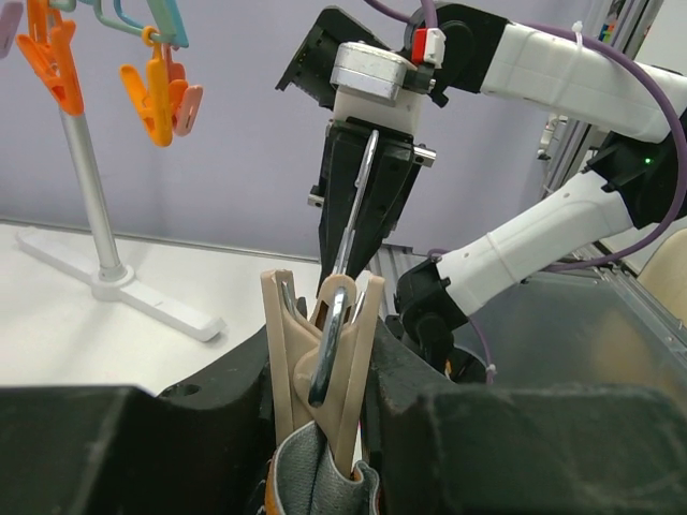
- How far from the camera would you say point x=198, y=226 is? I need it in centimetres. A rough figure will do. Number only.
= 78
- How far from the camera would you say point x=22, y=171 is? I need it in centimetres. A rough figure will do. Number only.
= 71
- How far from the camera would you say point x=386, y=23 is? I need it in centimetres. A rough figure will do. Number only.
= 61
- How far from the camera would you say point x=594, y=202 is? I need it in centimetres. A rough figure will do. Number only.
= 40
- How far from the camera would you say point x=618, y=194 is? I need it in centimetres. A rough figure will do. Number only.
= 39
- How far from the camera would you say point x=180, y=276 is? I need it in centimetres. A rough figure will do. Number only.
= 64
